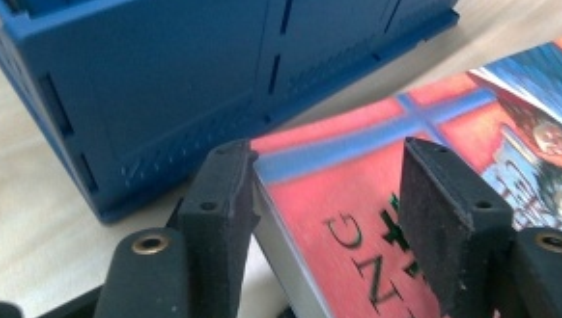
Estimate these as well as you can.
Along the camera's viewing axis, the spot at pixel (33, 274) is 15.5 centimeters out.
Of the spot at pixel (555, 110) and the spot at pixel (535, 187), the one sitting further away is the spot at pixel (555, 110).
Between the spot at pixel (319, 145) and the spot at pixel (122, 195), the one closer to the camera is the spot at pixel (319, 145).
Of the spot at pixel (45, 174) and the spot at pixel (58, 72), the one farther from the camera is the spot at pixel (45, 174).
